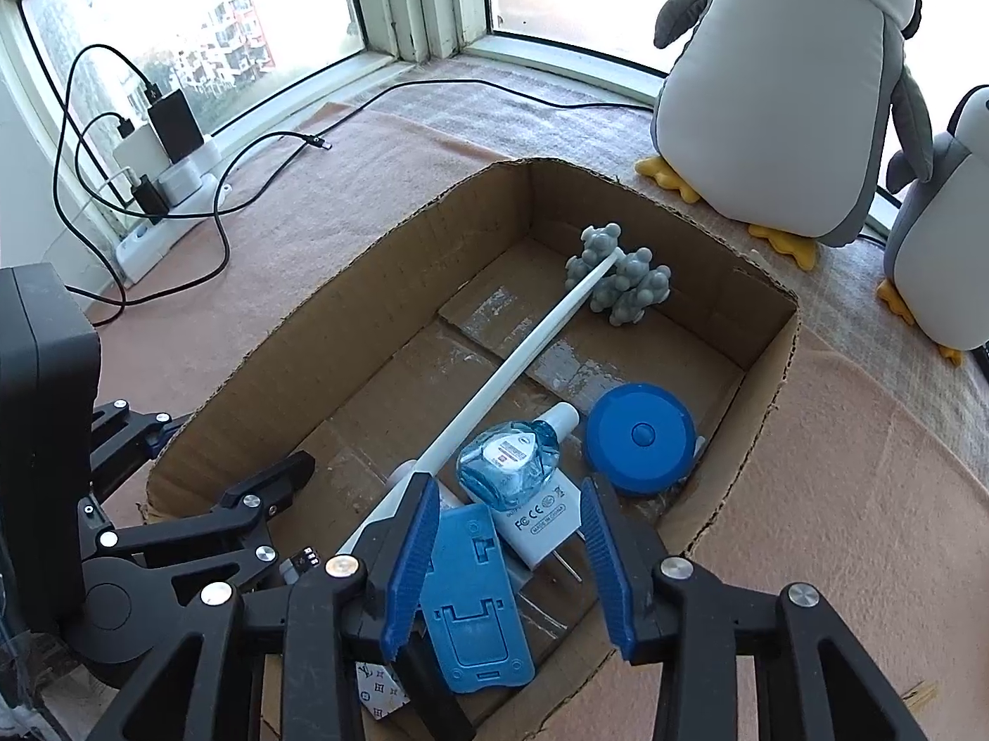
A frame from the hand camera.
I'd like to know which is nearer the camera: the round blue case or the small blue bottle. The small blue bottle.
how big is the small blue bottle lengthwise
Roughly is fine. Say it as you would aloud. Four centimetres.
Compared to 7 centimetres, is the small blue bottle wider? No.
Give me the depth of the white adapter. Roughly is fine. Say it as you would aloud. Sixteen centimetres.
